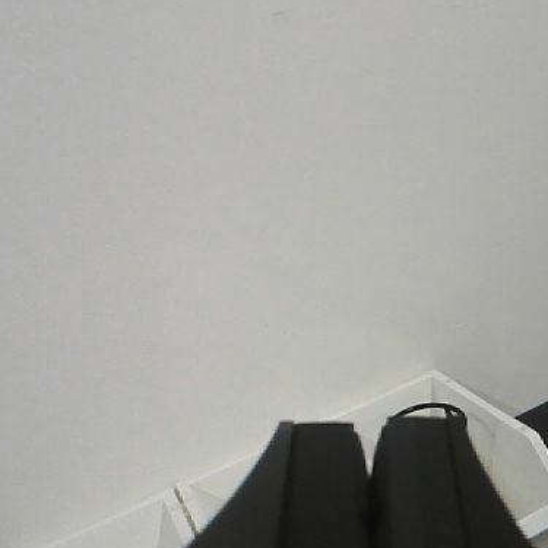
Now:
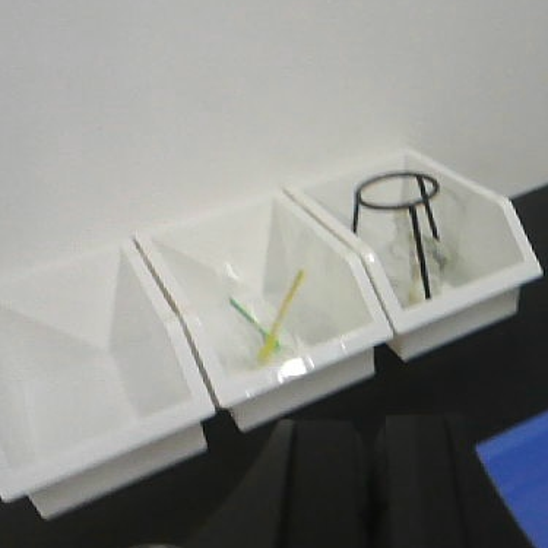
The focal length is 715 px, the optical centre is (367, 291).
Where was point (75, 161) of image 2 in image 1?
[120, 424]
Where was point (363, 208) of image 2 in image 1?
hidden
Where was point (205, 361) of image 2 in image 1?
out of view
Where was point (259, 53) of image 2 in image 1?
[290, 306]
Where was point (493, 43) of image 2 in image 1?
[505, 269]
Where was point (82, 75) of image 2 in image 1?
[129, 347]
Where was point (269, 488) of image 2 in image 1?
on the gripper
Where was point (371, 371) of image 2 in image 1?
out of view
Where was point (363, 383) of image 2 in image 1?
out of view
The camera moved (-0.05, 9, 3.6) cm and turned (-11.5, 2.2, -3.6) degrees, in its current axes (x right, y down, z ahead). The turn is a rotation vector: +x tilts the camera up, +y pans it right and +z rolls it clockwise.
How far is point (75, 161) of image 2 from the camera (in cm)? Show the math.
In image 1: (120, 424)
Lens distortion: small
Corrected for the turn = (120, 424) rotated by (11.5, -2.2, 3.6) degrees = (89, 263)
Shift in y = 263 - 161 = 102 px
Pixels from centre = 263 - 291 = -28 px
Depth = (focal length * move down - pixels from centre * move ahead) / shift = (715 * 9 - (-28) * 3.6) / 102 = (6435 - (-100.8)) / 102 = 6535.8 / 102 = 64.1 cm
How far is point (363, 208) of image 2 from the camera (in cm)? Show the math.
In image 1: hidden, so can't triangulate
Depth by eye: about 69.2 cm
